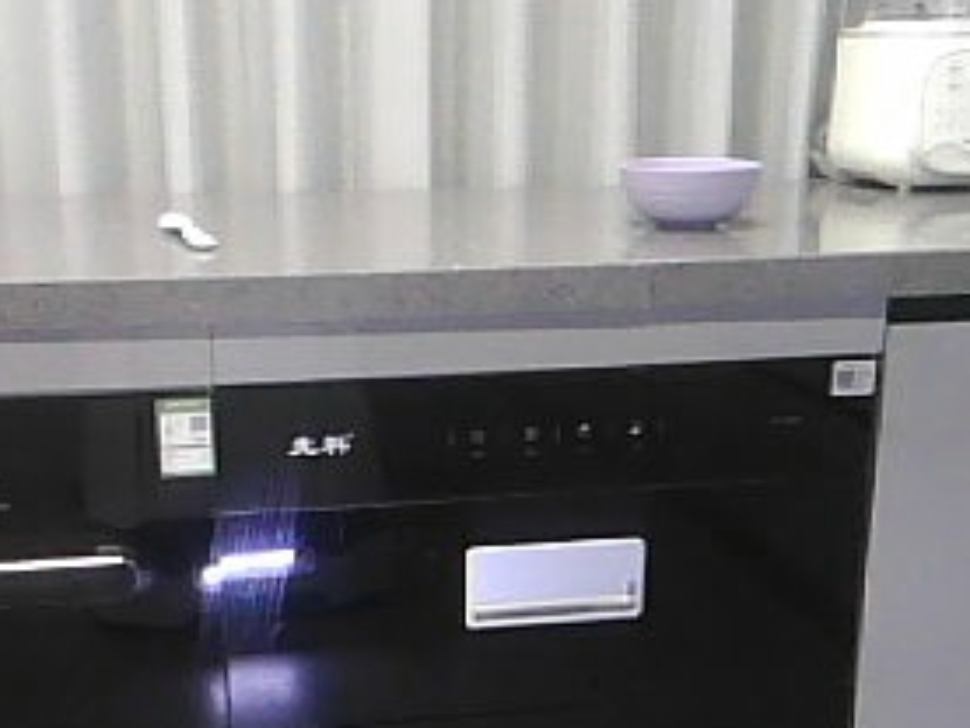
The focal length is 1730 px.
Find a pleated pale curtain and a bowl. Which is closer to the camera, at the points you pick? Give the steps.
Pleated pale curtain: pixel (68, 15), depth: about 184.5 cm
Bowl: pixel (691, 190), depth: about 156.9 cm
Compare the depths: 156.9 < 184.5
Answer: bowl
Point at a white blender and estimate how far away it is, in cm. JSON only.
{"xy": [961, 33], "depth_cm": 185.8}
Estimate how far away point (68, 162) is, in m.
1.899
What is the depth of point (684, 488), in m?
1.507
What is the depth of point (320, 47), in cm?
193.4
